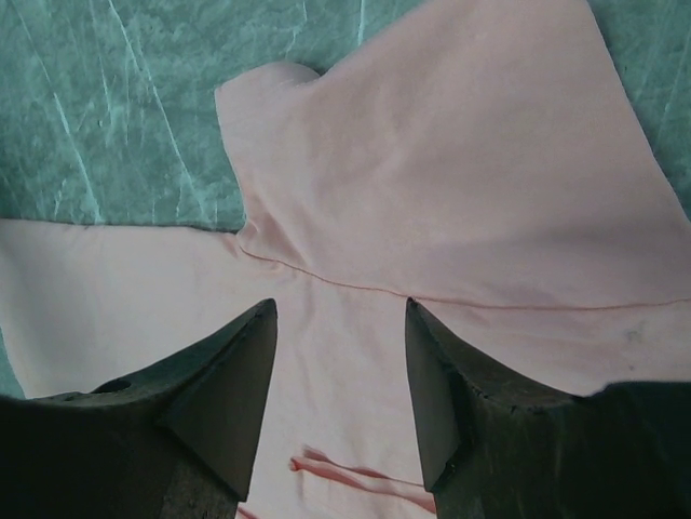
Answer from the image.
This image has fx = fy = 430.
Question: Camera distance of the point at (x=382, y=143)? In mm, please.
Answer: ~201 mm

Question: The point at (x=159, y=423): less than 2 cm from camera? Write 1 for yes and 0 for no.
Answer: 0

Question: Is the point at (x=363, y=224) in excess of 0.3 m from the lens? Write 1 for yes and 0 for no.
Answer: 0

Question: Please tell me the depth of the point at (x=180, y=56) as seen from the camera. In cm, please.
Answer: ~24.7 cm

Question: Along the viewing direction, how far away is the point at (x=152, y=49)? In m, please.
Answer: ~0.256 m

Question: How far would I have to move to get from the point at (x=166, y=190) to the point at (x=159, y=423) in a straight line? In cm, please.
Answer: ~25.2 cm

